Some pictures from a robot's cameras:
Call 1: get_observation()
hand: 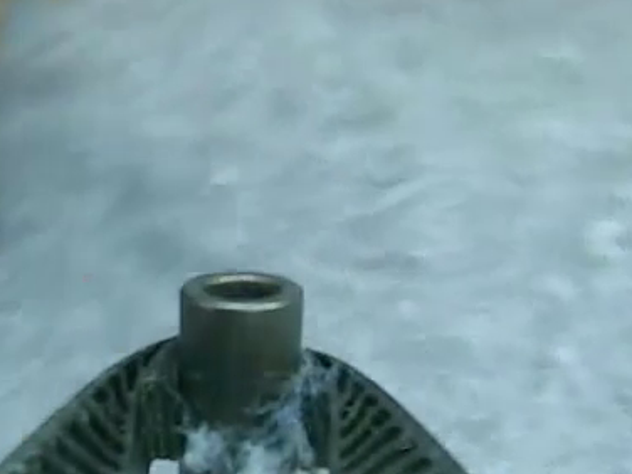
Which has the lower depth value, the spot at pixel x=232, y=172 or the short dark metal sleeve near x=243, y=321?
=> Looks like the short dark metal sleeve near x=243, y=321.
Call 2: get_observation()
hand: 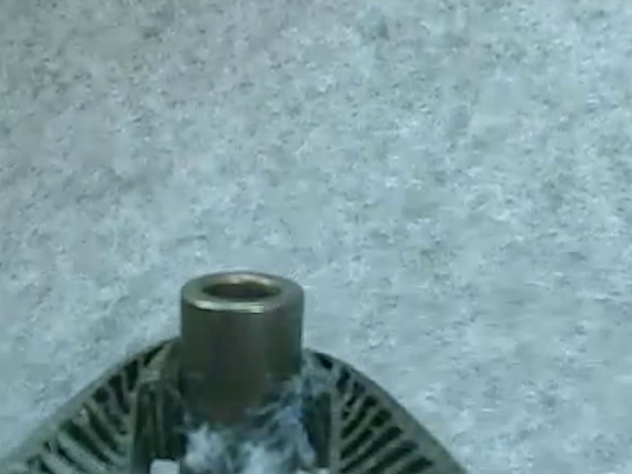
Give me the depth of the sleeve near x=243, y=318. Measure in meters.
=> It's about 0.103 m away.
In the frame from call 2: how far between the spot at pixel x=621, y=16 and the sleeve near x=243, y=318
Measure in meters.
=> Somewhere around 0.175 m.
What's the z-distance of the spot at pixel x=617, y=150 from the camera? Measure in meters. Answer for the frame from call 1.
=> About 0.195 m.
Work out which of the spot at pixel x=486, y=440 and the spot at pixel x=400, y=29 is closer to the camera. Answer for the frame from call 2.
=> The spot at pixel x=486, y=440 is nearer.
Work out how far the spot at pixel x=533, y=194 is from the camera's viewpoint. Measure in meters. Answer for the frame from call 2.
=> Estimated at 0.212 m.
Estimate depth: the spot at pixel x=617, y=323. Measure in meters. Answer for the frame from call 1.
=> Roughly 0.189 m from the viewpoint.
